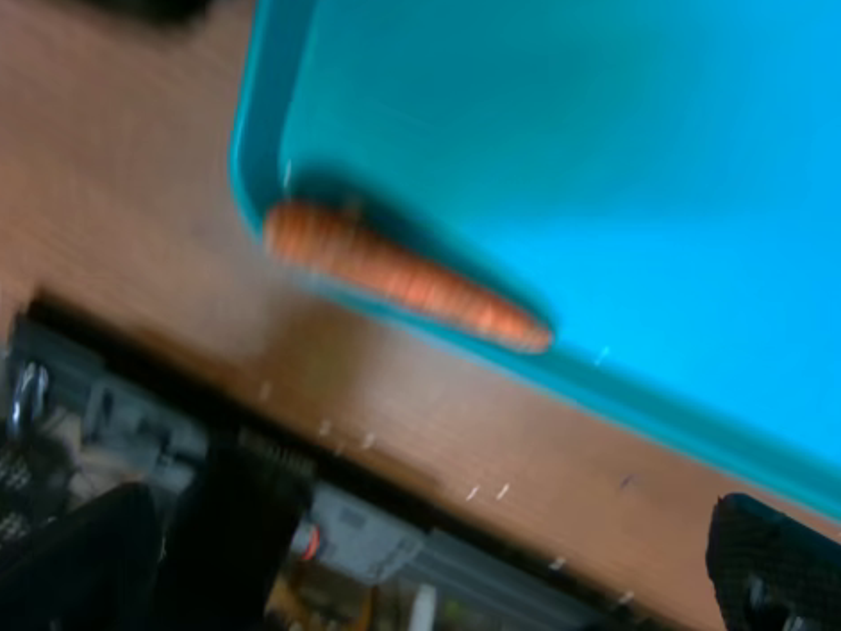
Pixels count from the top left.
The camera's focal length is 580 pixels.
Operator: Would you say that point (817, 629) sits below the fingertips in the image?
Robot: Yes.
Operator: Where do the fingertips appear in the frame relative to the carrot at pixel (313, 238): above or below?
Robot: The fingertips appear below the carrot at pixel (313, 238) in the frame.
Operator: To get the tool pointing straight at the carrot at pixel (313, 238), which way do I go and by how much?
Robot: That's 4.5 centimetres to the left and 0.1 centimetres up.
